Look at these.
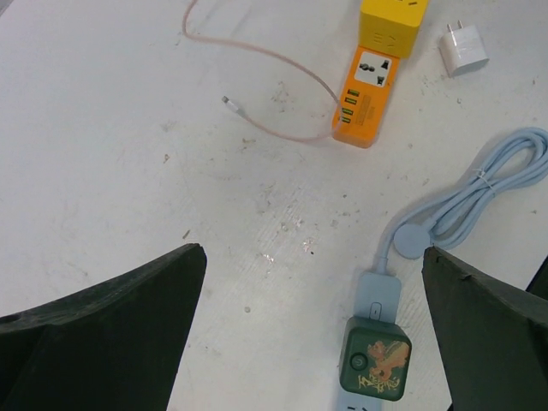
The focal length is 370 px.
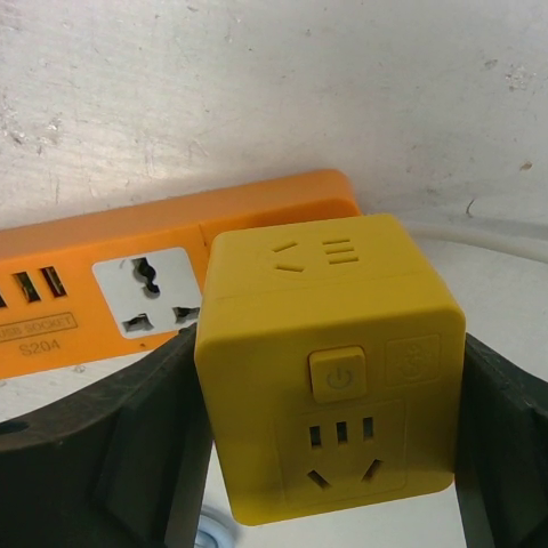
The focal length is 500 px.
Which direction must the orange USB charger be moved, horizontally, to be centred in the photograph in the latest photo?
Right
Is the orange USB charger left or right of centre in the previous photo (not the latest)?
Right
